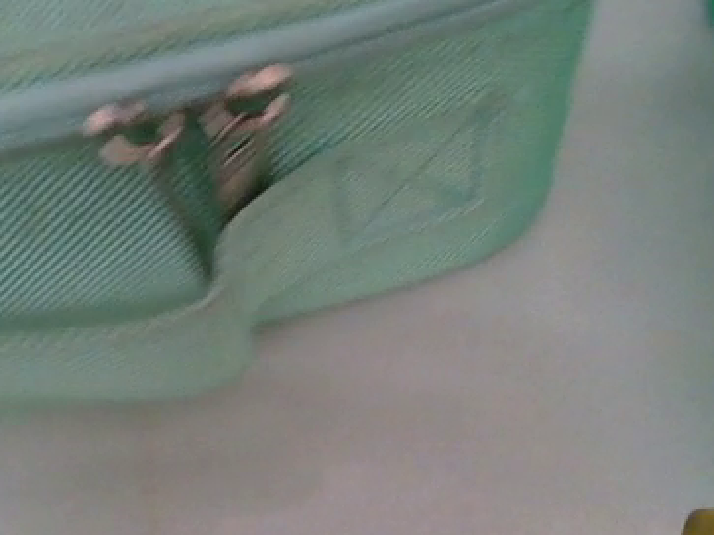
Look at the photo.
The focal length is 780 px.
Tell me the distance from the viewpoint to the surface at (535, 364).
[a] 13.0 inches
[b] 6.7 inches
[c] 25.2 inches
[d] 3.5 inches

[b]

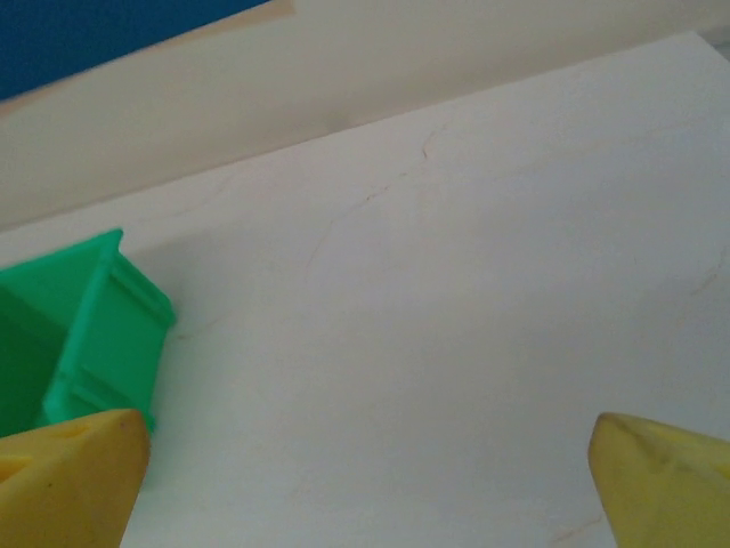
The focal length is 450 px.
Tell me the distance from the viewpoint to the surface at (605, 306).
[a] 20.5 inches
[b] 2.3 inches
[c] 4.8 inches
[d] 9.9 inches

[d]

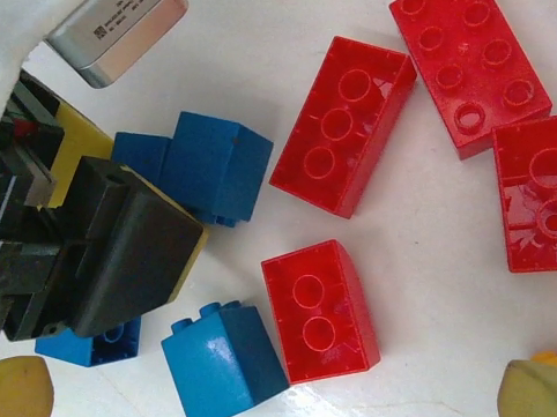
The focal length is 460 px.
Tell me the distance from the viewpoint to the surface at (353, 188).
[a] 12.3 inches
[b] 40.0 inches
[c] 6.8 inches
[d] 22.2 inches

[c]

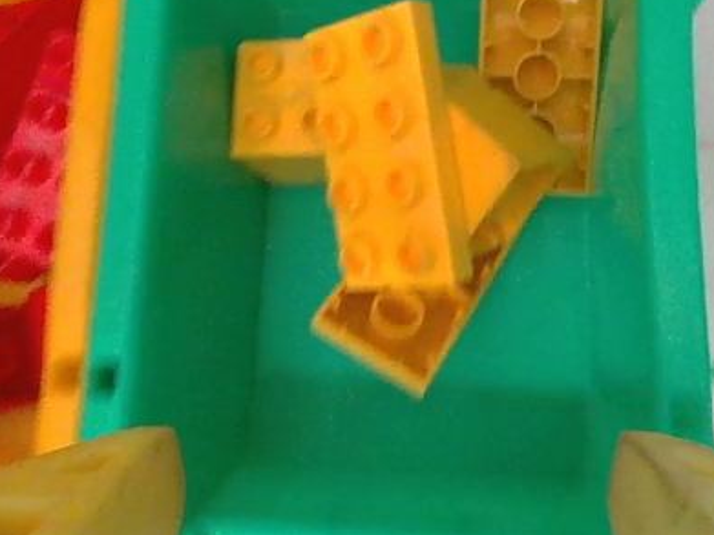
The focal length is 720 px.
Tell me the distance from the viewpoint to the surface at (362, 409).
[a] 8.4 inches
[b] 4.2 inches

[a]

